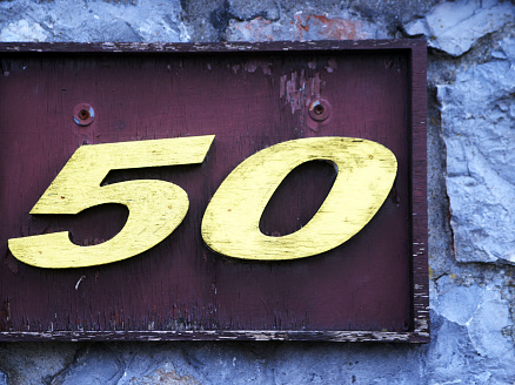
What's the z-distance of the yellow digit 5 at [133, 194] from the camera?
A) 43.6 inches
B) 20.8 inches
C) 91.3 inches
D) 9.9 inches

B

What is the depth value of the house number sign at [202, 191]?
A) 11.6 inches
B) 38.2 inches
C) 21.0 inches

C

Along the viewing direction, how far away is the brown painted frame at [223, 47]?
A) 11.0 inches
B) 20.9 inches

B

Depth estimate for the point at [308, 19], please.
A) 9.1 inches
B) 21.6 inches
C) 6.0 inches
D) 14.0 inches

B

